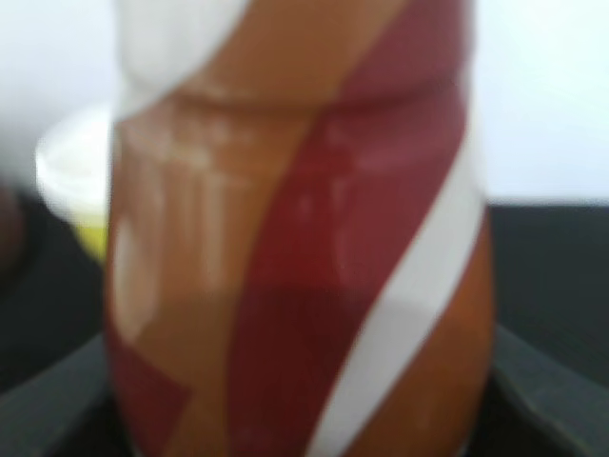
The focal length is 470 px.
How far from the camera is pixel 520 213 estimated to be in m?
0.296

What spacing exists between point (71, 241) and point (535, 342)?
27.6 cm

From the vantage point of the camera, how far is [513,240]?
0.279 meters

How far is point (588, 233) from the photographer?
0.279m

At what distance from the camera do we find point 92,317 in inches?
10.06

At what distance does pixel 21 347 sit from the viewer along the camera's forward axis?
0.243 m

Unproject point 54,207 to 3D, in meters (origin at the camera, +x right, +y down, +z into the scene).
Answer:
(-0.178, -0.003, 0.333)

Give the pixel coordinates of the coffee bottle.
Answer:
[294, 238]

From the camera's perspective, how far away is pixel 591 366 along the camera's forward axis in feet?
0.694

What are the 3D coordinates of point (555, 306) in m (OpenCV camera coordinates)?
(0.126, 0.048, 0.239)

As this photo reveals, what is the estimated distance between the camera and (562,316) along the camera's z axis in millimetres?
234

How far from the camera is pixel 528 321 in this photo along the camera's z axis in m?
0.233
